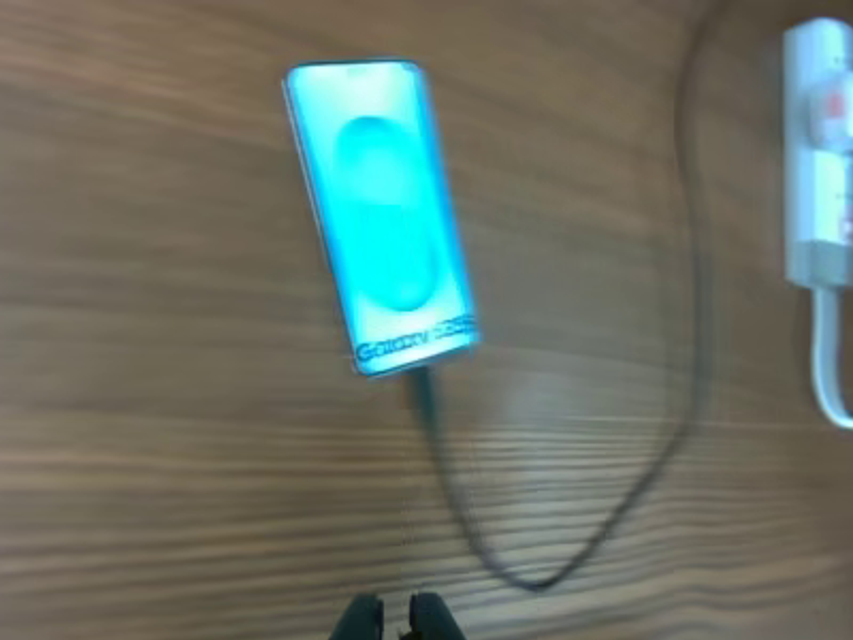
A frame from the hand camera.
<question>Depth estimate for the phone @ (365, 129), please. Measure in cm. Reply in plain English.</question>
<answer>Roughly 32.4 cm.</answer>
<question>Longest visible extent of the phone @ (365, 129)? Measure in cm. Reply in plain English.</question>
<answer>Estimated 14.5 cm.</answer>
